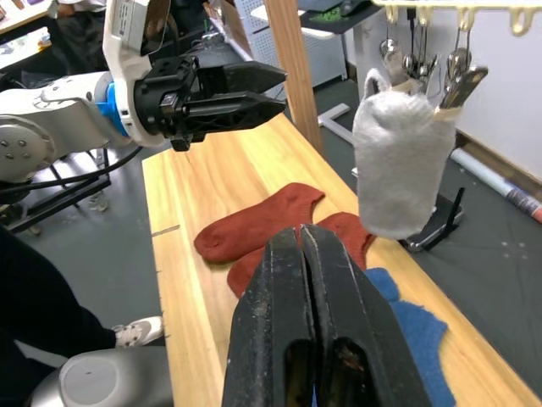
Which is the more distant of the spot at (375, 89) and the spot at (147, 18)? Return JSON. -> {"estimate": "spot at (375, 89)"}
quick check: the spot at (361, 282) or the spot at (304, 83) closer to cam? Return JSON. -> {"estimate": "spot at (361, 282)"}
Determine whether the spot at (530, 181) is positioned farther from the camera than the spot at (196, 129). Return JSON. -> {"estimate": true}
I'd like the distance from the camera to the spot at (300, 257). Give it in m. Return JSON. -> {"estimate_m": 0.077}
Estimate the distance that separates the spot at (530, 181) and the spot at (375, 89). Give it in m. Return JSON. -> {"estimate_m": 0.994}
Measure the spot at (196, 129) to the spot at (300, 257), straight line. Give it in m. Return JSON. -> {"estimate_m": 0.202}
